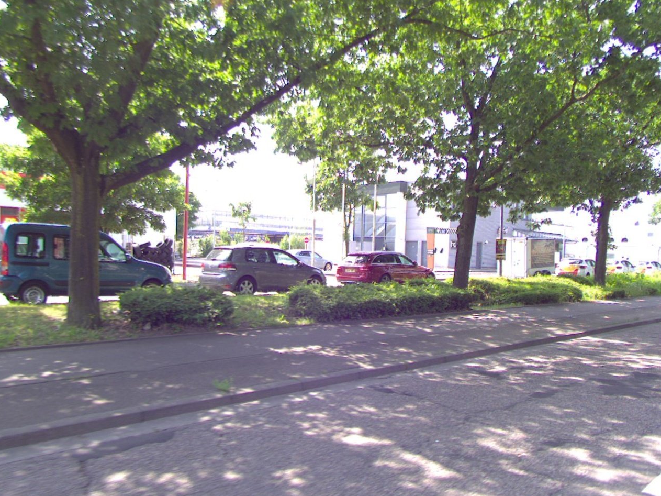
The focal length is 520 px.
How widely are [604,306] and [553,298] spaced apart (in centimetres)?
168

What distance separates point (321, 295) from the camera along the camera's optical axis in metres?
11.1

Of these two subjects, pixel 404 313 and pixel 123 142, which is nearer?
pixel 123 142

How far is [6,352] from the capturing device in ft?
21.2

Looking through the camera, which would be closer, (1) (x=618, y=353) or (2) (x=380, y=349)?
(2) (x=380, y=349)

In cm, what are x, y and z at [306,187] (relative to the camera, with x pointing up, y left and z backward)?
(369, 155, -3297)

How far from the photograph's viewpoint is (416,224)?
48175mm

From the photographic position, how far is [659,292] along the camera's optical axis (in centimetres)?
2611

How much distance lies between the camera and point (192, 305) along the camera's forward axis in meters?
8.91

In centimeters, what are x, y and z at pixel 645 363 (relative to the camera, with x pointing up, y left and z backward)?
(-180, -510, -869)

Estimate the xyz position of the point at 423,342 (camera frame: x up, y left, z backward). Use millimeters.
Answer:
(-1587, -1595, -9086)

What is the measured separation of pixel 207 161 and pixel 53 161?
8.99 ft

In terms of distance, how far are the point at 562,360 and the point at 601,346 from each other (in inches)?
88.0

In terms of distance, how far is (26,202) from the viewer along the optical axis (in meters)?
18.6

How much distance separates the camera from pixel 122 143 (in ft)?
29.4

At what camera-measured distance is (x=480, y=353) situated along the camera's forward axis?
8.92 m

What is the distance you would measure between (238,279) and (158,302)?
17.8ft

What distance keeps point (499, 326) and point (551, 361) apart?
314 centimetres

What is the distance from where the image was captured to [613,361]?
28.6 feet

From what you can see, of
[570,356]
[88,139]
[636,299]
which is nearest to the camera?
[88,139]

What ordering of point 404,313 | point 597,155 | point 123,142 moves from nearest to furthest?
1. point 123,142
2. point 404,313
3. point 597,155

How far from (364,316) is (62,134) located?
694 centimetres

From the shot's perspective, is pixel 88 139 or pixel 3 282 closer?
pixel 88 139
